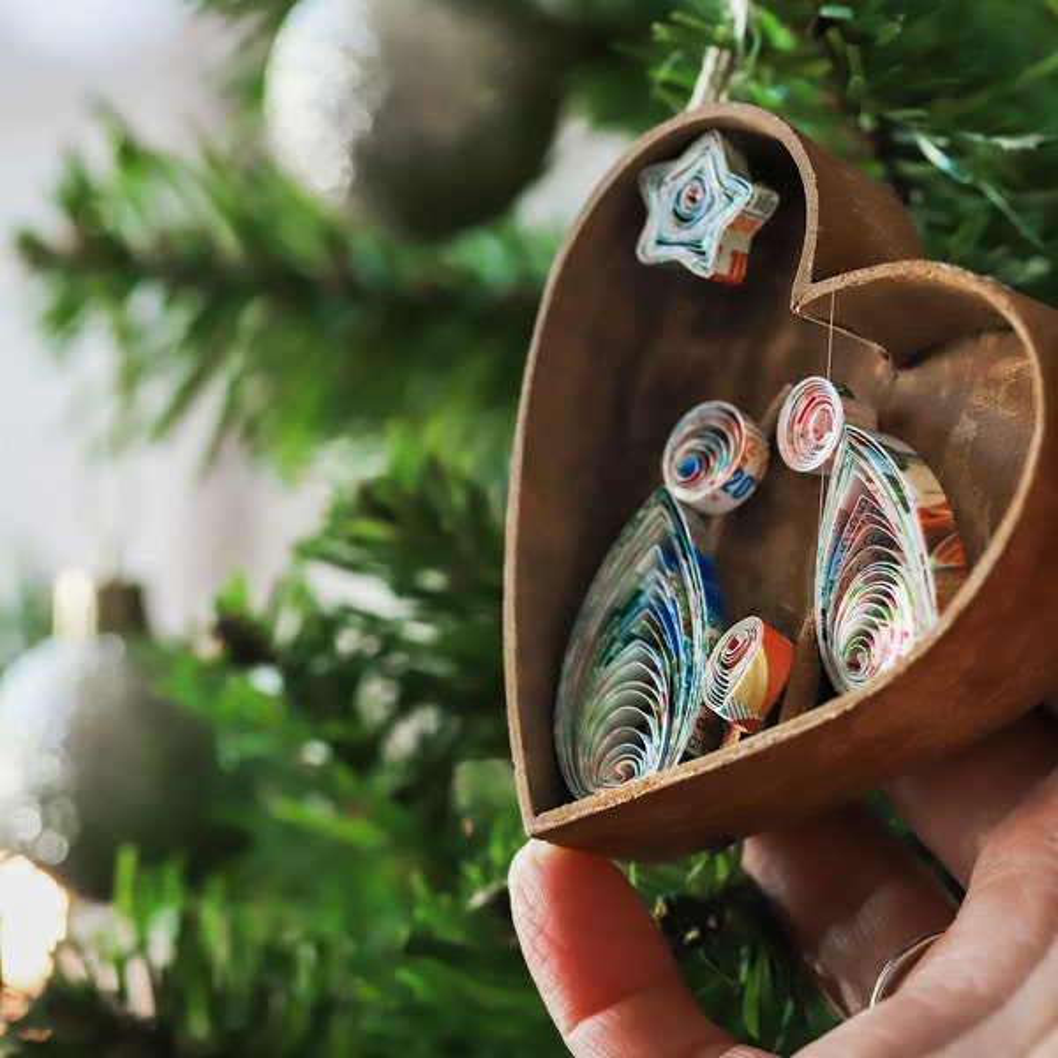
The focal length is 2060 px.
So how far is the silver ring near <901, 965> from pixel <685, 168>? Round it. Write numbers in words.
Twelve centimetres.
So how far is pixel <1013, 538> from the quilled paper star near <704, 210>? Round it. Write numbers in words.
Eight centimetres.
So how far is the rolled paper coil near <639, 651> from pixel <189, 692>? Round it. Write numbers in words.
Eleven centimetres.
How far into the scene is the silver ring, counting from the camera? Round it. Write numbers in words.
Twenty-eight centimetres.
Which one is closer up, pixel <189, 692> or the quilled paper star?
The quilled paper star.
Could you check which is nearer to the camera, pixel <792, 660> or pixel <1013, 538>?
Pixel <1013, 538>.
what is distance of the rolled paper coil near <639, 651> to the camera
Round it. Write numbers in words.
Thirty centimetres.
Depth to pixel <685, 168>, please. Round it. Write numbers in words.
Thirty centimetres.
